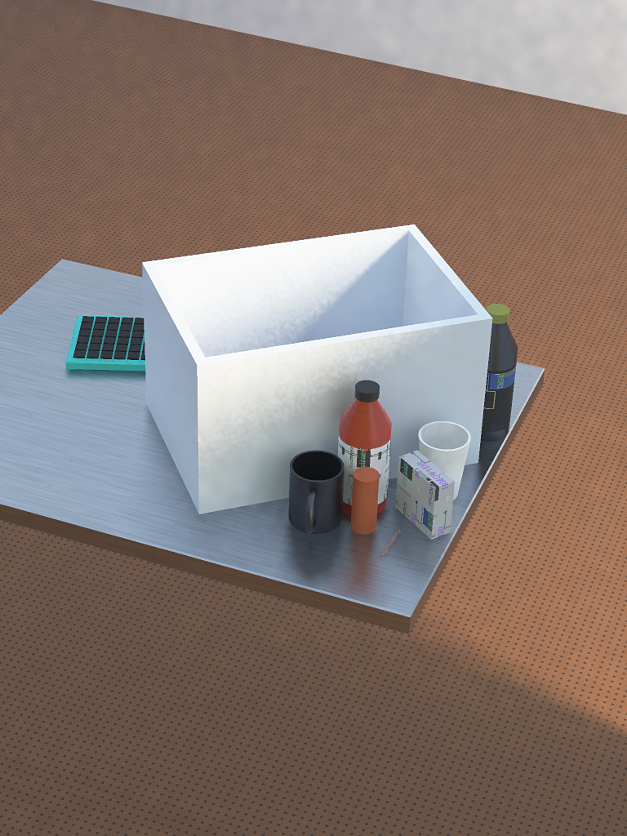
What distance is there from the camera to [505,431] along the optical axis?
2.30 meters

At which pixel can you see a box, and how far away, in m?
(424, 494), 2.094 m

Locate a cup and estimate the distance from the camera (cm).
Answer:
(446, 448), 218.8 cm

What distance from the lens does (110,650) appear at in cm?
295.0

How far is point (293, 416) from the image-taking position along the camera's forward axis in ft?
6.92

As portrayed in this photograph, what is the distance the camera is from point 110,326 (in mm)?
2481

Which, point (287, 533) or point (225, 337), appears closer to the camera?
point (287, 533)

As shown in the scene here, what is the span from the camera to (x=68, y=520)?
6.976ft

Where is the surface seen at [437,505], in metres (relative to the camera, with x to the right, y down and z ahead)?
(0.150, 0.107, 2.087)

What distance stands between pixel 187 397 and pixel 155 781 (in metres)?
0.85

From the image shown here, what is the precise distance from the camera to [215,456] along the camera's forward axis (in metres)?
2.10

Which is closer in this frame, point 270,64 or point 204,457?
point 204,457

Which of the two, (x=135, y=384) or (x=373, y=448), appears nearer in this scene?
(x=373, y=448)

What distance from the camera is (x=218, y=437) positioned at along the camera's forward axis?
2.09 metres

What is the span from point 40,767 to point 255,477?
831 millimetres

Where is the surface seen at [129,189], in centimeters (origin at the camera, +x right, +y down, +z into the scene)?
(-47.2, -58.5, 440.4)

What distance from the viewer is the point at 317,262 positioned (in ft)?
7.54

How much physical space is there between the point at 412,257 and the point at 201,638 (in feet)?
3.12

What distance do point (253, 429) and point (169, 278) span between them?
26.3cm
